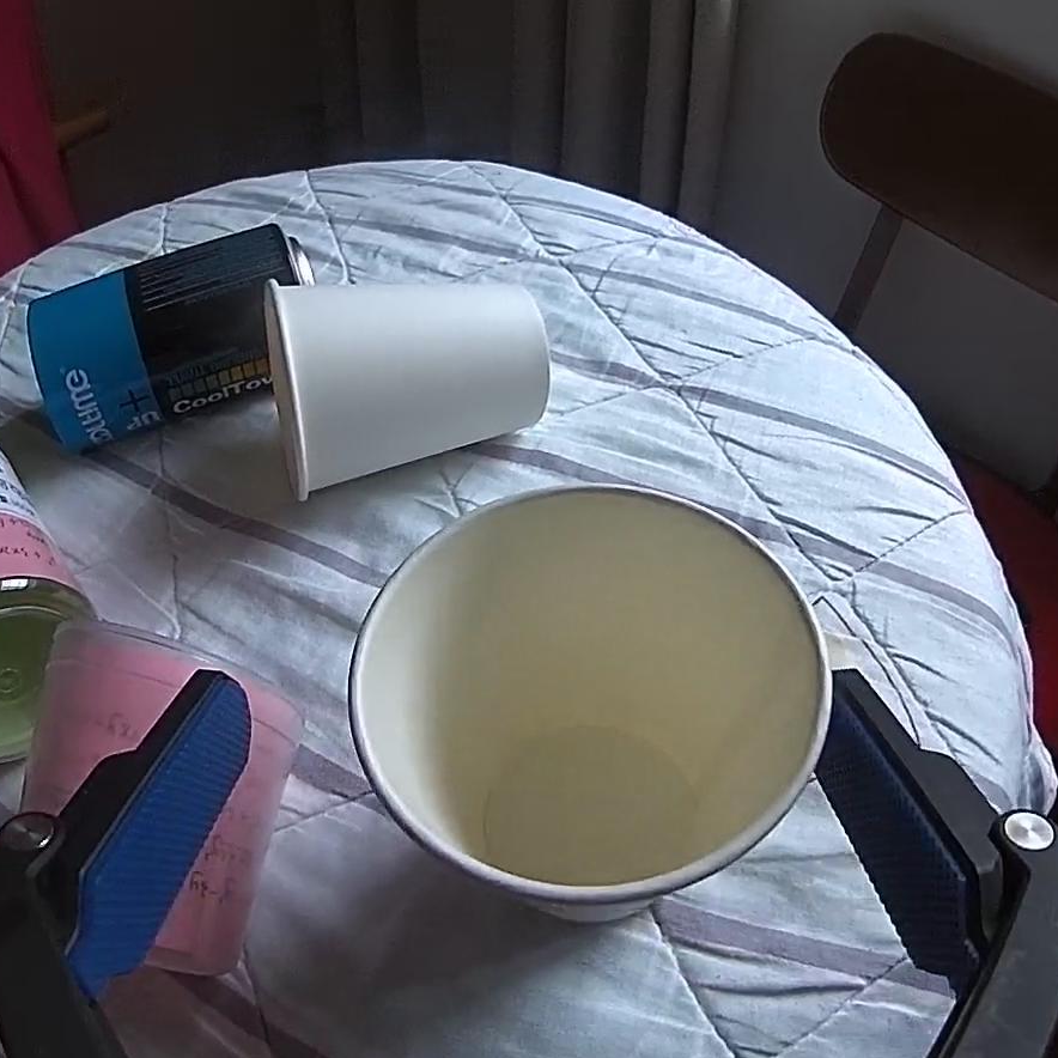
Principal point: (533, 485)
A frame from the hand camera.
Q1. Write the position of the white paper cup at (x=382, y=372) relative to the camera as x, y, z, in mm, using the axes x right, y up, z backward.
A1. (-42, 30, -216)

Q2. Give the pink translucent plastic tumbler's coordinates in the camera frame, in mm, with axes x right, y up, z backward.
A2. (-85, -43, -134)

